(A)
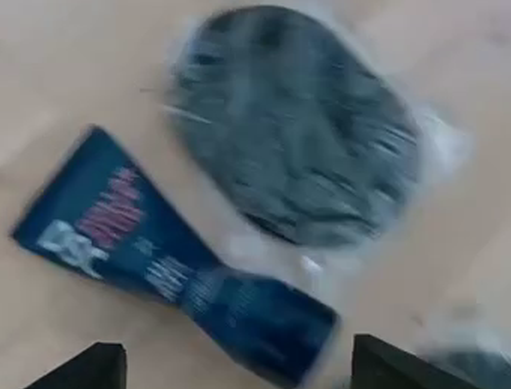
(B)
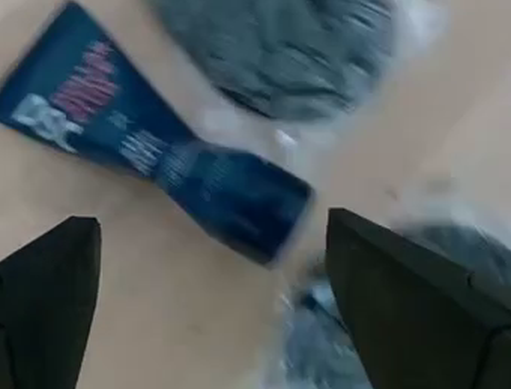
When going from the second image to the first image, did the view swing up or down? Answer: up
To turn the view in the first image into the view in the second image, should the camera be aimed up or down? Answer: down
